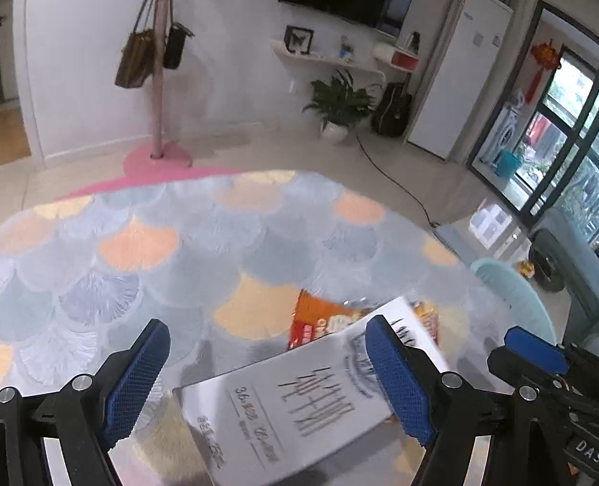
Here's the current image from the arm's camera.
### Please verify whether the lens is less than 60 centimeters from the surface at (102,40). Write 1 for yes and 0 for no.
0

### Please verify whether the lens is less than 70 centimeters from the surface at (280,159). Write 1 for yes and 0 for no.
0

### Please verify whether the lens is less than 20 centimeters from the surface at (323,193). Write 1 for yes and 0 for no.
0

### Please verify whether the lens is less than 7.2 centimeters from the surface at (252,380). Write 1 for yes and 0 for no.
0

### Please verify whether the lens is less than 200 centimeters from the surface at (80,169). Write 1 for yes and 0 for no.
1

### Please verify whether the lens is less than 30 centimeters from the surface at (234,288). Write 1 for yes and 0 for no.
1

